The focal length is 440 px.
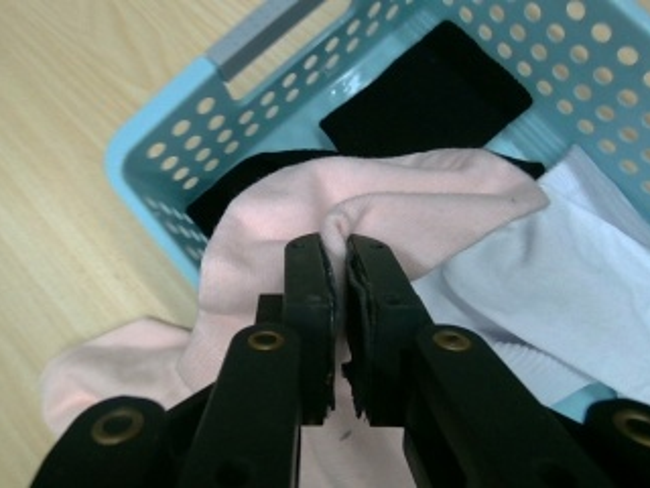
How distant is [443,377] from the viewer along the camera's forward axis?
6.3 centimetres

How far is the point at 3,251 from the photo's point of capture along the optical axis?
0.256 meters

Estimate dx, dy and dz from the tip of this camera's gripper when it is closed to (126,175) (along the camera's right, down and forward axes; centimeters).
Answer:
(-8.5, -3.5, 6.8)

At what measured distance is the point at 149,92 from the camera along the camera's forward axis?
272 mm

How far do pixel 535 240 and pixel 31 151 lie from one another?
296 millimetres

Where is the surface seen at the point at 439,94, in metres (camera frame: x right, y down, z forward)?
(0.065, -0.085, 0.256)

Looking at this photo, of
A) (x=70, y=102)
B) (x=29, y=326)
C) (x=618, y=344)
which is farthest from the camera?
(x=70, y=102)

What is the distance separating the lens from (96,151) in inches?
10.47

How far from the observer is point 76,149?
0.266m

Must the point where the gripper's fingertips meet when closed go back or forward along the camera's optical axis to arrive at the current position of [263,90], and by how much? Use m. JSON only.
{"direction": "forward", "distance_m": 0.107}

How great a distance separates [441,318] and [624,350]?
0.286 feet

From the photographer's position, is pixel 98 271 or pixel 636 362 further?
pixel 98 271

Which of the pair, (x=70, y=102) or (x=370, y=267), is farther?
(x=70, y=102)

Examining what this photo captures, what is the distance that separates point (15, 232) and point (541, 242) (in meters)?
0.298

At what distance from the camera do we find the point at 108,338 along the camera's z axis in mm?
249

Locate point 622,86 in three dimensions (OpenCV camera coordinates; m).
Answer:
(0.136, -0.072, 0.210)

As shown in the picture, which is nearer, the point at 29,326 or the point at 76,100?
the point at 29,326

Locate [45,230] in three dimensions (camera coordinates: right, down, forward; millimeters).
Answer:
(-171, -8, 258)

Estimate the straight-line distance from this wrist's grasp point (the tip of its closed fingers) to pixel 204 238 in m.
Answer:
0.135

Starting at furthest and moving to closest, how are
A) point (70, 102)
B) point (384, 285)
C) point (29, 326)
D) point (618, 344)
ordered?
point (70, 102)
point (29, 326)
point (618, 344)
point (384, 285)

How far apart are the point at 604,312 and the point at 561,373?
0.120 feet

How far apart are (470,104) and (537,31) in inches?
1.85

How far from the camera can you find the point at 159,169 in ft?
0.673

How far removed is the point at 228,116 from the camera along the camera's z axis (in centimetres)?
21.6

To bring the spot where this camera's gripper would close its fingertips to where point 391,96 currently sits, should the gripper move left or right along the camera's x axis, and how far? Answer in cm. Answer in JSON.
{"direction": "right", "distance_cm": 3.6}

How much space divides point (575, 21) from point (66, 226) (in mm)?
290

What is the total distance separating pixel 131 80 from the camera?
273mm
